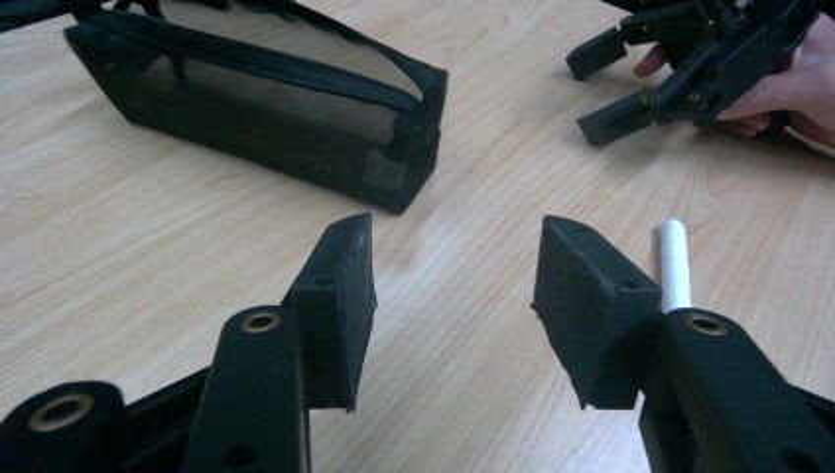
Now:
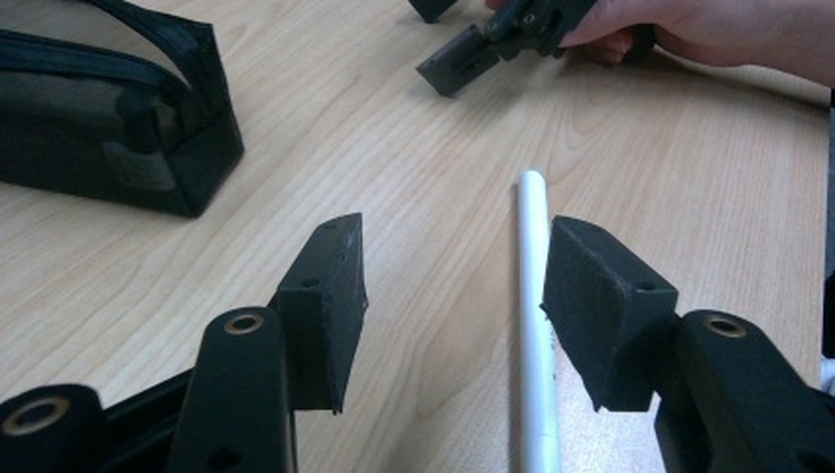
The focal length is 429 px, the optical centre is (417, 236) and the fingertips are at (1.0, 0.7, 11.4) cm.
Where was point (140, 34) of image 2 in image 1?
[406, 74]
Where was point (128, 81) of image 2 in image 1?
[401, 108]
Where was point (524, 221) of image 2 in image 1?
[668, 262]
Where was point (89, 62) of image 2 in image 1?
[379, 92]
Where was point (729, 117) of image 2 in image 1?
out of view
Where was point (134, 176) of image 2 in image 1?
[379, 177]
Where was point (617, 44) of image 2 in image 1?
[755, 122]
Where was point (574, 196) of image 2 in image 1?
[707, 246]
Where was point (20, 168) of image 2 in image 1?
[283, 158]
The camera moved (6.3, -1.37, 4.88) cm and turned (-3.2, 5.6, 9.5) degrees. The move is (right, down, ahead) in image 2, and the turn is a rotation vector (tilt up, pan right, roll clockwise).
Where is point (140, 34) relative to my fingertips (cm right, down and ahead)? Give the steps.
Same point in image 1: (406, 74)
Lens distortion: small
With the camera's turn undone = (406, 74) rotated by (3.2, -5.6, -9.5) degrees = (334, 52)
Disparity in x = 334 − 140 = 194 px
Pixels from centre = 334 − 417 = -83 px
Depth = (focal length × move right − pixels from centre × move ahead) / disparity = (429 × 6.3 − (-83) × 4.88) / 194 = (2702.7 − (-405.04)) / 194 = 3107.74 / 194 = 16.0 cm
Right of the camera ≈ -10.5 cm
Down from the camera ≈ -7.6 cm
Offset = (right, down, depth) − fingertips = (-10.5, -7.6, 16.0) − (1.0, 0.7, 11.4) = (-11.5, -8.3, 4.6) cm
Would the fingertips close on that exact spot? no
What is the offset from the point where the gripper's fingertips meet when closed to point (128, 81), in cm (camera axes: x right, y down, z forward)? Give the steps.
Same point in image 1: (401, 108)
Lens distortion: small
With the camera's turn undone = (401, 108) rotated by (3.2, -5.6, -9.5) degrees = (335, 88)
Disparity in x = 335 − 128 = 207 px
Pixels from centre = 335 − 417 = -82 px
Depth = (focal length × move right − pixels from centre × move ahead) / disparity = (429 × 6.3 − (-82) × 4.88) / 207 = (2702.7 − (-400.16)) / 207 = 3102.86 / 207 = 15.0 cm
Right of the camera = (x − centre x) × depth / focal length = (128 − 417) × 15.0 / 429 = -10.1 cm
Down from the camera = (y − centre y) × depth / focal length = (81 − 236) × 15.0 / 429 = -5.4 cm
Offset = (right, down, depth) − fingertips = (-10.1, -5.4, 15.0) − (1.0, 0.7, 11.4) = (-11.1, -6.1, 3.6) cm
Would the fingertips close on that exact spot? no
